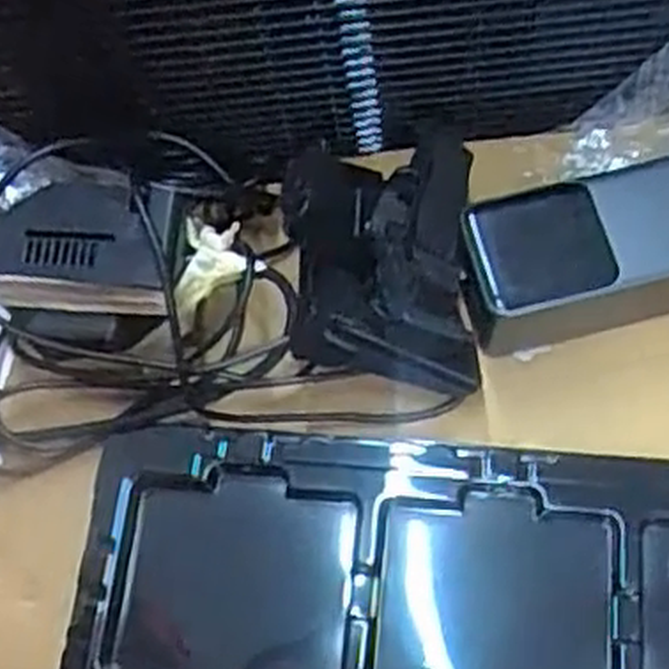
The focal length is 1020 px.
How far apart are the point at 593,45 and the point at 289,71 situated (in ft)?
0.428

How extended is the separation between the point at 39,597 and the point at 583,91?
1.055 feet

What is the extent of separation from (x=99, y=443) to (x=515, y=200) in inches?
8.15

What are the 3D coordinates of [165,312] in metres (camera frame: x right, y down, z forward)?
(-0.069, -0.009, 0.420)

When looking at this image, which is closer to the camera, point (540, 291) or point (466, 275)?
point (540, 291)

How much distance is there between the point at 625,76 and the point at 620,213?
0.226 ft

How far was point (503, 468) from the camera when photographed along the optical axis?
421 mm

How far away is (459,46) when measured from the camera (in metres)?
0.427

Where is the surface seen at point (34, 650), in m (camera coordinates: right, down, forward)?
(-0.124, 0.131, 0.431)

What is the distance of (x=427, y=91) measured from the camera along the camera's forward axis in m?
0.451

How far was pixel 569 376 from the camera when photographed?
1.454 feet

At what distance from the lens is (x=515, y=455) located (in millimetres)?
425

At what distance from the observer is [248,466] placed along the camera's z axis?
437 mm

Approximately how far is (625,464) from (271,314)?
180mm

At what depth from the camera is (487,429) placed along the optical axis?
1.425ft

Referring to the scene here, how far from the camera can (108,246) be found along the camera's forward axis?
409 mm

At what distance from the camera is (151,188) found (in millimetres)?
419

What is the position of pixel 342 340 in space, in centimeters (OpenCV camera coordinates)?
(0.3, 0.2, 39.9)

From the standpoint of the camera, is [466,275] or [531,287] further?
[466,275]

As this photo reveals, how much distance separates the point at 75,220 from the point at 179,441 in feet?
0.342
